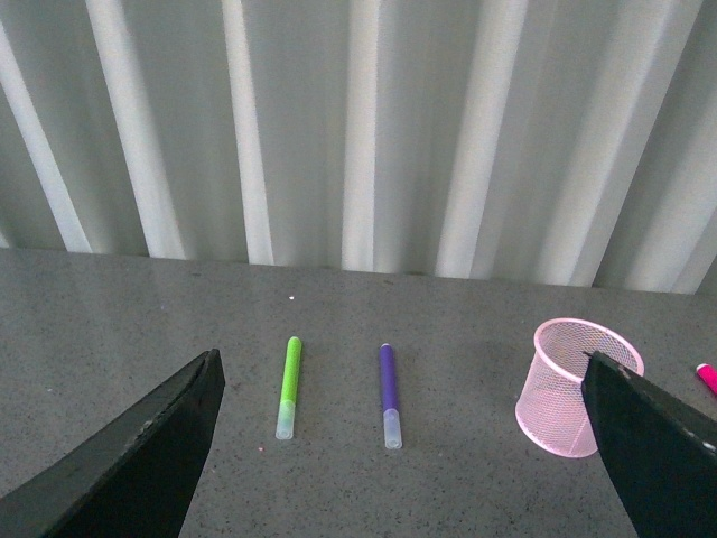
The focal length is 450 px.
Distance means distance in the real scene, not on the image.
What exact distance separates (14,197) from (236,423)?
54.7 centimetres

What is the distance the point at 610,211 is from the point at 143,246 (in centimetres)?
69.6

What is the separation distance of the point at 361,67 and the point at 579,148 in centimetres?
30.6

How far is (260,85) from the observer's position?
533 millimetres

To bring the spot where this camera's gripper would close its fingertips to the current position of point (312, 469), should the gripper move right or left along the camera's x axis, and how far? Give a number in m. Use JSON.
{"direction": "left", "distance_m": 0.049}

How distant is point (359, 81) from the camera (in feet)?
1.764

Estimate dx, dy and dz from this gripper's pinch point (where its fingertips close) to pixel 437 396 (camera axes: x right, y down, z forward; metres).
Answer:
(0.074, 0.105, 0.366)

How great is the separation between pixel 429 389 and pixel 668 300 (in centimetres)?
43.0

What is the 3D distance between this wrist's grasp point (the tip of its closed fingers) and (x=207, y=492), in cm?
33.3

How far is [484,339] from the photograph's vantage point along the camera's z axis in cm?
55.2

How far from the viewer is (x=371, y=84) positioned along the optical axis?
0.529 metres

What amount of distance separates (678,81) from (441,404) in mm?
495

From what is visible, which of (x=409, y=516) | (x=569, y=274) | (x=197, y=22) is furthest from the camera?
(x=569, y=274)

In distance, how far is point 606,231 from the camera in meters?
0.629

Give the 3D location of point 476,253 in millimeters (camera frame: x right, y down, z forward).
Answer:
(174, -32, 657)

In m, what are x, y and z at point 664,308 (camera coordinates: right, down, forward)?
(0.440, 0.048, 0.636)

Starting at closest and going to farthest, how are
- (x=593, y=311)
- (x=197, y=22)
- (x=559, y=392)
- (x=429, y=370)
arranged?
1. (x=559, y=392)
2. (x=429, y=370)
3. (x=197, y=22)
4. (x=593, y=311)

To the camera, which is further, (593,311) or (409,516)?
(593,311)

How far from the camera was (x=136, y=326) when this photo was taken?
1.789 ft

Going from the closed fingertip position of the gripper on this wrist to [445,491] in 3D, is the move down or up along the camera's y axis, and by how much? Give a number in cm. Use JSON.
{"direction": "down", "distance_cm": 16.1}

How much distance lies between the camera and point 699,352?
0.552 m

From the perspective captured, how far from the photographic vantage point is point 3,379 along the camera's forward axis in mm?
463

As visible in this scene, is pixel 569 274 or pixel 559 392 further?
pixel 569 274

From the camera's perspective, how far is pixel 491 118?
0.545 m

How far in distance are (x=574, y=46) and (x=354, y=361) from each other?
1.487 feet

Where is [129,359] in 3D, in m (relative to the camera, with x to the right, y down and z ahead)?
(-0.255, 0.093, 0.495)

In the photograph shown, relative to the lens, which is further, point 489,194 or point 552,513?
point 489,194
